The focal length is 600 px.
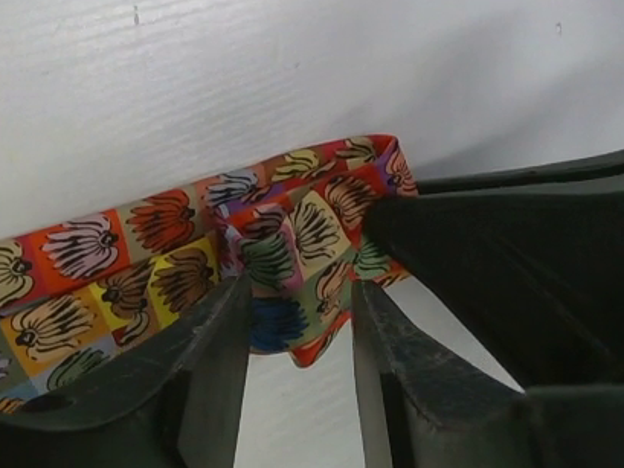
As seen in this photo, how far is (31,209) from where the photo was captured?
159 millimetres

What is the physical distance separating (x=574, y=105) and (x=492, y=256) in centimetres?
12.2

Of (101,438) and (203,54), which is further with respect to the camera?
(203,54)

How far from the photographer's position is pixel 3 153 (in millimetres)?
154

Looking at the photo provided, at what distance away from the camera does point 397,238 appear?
0.576ft

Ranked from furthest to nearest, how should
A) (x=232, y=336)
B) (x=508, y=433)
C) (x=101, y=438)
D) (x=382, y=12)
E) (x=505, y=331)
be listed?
(x=382, y=12) > (x=505, y=331) > (x=232, y=336) > (x=101, y=438) > (x=508, y=433)

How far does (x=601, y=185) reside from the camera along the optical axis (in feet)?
0.498

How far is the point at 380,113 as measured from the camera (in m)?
0.204

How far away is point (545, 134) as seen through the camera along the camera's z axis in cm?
24.3

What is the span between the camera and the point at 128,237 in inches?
6.15

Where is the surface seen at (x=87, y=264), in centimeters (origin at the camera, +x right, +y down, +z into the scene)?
(-5.7, 0.8, 15.2)

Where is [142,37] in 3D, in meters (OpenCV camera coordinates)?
(-0.047, -0.054, 0.164)

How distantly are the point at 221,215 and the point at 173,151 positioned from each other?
0.027m

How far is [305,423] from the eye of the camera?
8.28 inches

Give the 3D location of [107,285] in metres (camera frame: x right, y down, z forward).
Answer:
(-0.052, 0.013, 0.151)

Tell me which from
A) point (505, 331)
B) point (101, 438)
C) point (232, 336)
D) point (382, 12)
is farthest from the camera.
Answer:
point (382, 12)

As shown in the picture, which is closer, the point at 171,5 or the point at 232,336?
the point at 232,336

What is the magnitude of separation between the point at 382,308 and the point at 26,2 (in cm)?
11.7

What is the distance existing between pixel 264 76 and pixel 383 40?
46 mm

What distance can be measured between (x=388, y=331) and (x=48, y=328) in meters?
0.085

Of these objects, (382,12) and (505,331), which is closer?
(505,331)

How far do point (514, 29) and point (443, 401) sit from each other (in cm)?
19.4

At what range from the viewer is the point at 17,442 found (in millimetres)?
49
